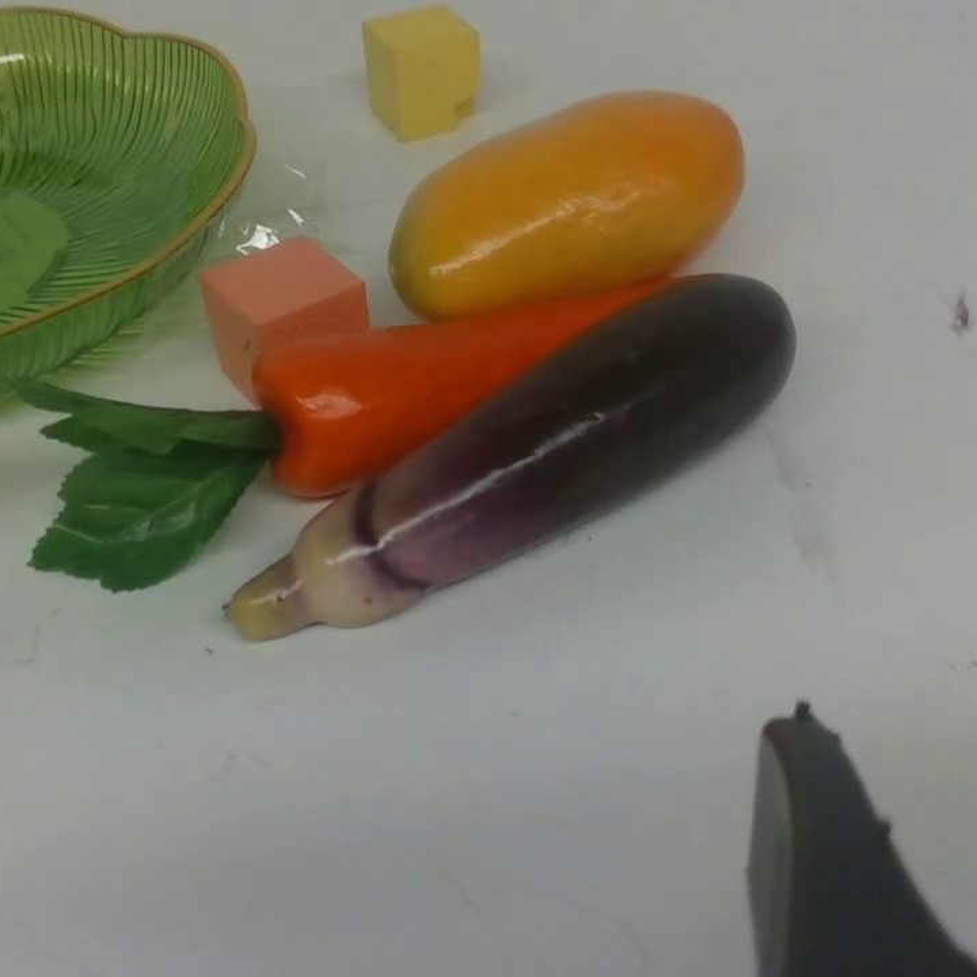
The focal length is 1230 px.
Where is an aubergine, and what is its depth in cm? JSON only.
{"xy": [646, 391], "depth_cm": 30.0}
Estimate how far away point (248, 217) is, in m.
0.44
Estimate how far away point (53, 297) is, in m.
0.41
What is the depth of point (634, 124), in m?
0.36
